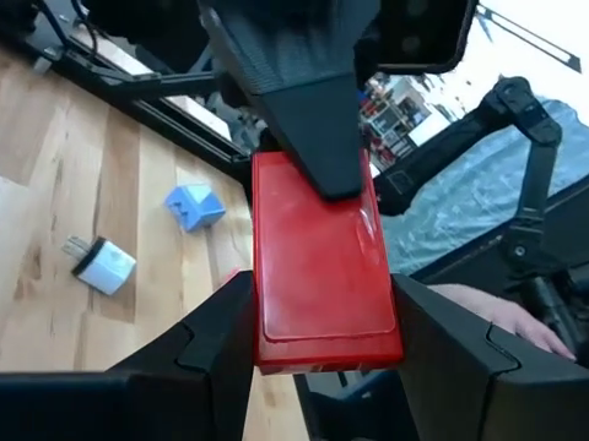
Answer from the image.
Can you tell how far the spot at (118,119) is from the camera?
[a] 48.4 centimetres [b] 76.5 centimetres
a
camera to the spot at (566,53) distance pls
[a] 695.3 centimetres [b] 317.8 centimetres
b
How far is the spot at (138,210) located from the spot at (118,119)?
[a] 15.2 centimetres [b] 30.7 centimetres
a
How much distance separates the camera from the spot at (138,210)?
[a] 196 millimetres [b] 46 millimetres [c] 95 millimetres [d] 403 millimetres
d
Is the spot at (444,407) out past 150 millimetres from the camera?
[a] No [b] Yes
a
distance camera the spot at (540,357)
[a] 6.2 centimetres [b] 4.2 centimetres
a
